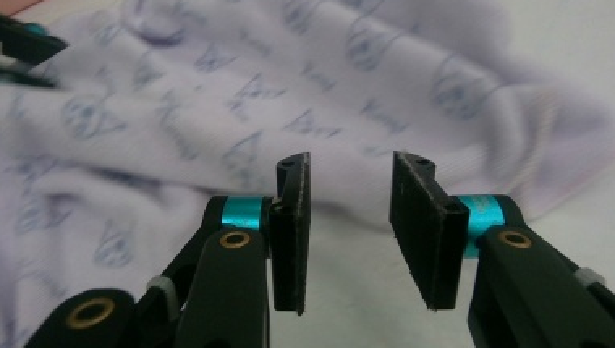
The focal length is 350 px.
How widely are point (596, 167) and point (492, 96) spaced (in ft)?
0.17

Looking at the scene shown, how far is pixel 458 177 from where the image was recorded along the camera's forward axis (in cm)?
16.0

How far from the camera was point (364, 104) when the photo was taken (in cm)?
18.6

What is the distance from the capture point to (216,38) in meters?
0.21

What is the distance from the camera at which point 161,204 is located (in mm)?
178

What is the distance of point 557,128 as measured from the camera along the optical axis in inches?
5.91

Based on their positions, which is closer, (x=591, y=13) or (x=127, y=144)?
(x=127, y=144)

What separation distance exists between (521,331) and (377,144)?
4.87 inches

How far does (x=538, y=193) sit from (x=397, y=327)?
0.08m

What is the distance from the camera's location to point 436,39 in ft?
0.59

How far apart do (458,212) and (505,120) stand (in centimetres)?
10.4

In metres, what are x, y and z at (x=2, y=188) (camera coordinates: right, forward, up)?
(-0.159, 0.186, -0.008)

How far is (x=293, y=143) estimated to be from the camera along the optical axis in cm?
17.3

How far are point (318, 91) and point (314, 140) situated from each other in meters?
0.04

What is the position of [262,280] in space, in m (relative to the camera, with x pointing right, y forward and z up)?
(-0.008, 0.061, -0.018)

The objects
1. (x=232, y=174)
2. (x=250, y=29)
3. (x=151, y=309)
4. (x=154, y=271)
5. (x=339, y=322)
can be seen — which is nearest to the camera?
(x=151, y=309)

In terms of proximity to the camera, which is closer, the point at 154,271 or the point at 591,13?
the point at 154,271

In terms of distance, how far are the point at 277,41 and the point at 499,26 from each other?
11.8 cm

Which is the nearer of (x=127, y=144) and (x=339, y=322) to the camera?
(x=339, y=322)

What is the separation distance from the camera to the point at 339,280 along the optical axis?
14.0cm

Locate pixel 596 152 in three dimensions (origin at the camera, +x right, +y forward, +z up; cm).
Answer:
(12.4, 14.6, 0.9)

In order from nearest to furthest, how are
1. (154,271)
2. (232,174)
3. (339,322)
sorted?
(339,322) < (154,271) < (232,174)

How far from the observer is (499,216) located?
3.10 inches
